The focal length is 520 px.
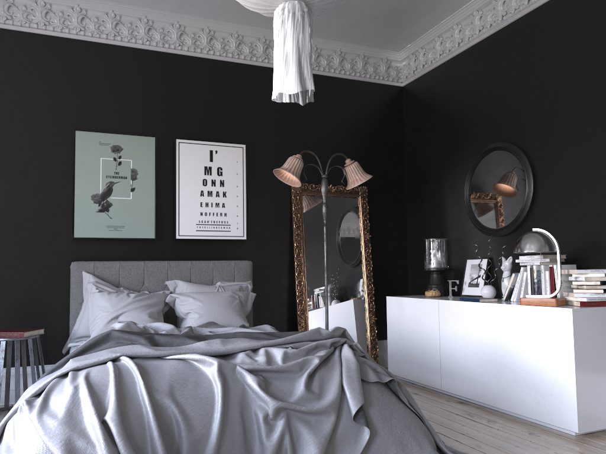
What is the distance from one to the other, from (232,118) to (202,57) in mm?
727

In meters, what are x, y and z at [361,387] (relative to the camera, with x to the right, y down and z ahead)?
(0.34, 0.87, 3.04)

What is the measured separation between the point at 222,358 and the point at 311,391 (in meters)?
0.60

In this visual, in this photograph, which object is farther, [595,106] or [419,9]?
[419,9]

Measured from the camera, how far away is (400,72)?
6.67 m

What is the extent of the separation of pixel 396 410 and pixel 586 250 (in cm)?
228

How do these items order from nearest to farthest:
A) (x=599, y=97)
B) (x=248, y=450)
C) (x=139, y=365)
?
1. (x=248, y=450)
2. (x=139, y=365)
3. (x=599, y=97)

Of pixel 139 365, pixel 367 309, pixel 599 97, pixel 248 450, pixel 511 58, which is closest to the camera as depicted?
pixel 248 450

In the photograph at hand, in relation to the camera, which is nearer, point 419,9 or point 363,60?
point 419,9

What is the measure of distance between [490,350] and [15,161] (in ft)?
15.2

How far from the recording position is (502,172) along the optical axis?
5.08 meters

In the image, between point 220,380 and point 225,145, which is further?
point 225,145

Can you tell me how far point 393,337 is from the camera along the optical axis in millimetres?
5670

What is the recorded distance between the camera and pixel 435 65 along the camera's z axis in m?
6.08

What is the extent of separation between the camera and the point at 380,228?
21.2 feet

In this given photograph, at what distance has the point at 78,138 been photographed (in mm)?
5140

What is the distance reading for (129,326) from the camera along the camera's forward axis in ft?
12.4

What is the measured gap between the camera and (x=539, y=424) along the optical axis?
3.91 meters

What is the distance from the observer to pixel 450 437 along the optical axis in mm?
3639

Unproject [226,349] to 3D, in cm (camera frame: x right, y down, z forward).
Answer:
(-46, 68, 317)

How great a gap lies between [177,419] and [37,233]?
316 cm

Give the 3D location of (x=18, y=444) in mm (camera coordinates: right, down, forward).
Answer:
(-1378, 1004, 2537)

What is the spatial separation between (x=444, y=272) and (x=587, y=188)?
1.97m
